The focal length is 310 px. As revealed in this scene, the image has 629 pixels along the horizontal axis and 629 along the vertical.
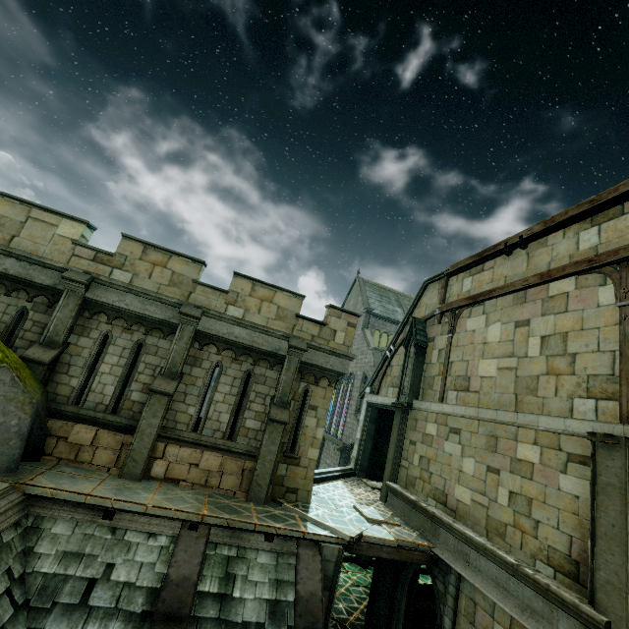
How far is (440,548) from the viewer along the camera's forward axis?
909 cm

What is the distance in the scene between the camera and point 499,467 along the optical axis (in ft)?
28.1

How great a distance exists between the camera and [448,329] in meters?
12.9

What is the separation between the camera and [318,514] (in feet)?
30.5

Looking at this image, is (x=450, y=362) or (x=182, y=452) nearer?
(x=182, y=452)

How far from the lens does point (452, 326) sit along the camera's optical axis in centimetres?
1266

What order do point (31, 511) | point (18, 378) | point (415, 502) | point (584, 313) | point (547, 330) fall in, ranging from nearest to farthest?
point (31, 511) → point (18, 378) → point (584, 313) → point (547, 330) → point (415, 502)

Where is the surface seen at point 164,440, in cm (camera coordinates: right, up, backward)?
(-440, -371, -923)

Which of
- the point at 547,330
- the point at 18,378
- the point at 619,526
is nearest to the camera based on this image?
the point at 619,526

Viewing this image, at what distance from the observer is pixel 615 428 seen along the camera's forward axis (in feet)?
21.2

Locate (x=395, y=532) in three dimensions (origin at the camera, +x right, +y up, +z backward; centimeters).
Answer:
(244, -654, -945)

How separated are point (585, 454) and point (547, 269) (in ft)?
17.1

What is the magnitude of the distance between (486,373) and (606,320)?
3.63 m

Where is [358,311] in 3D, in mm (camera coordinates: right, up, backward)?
(5254, 413, -37781)

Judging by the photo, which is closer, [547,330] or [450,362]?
[547,330]

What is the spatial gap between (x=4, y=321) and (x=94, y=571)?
6894 millimetres

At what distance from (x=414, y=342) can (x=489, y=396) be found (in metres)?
4.30

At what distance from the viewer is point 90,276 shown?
9.16 meters

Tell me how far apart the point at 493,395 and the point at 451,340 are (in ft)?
10.1

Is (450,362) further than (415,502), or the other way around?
(450,362)

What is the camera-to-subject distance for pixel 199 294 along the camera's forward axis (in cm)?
1015

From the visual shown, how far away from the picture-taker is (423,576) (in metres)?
17.4

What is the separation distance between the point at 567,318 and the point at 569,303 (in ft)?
1.47
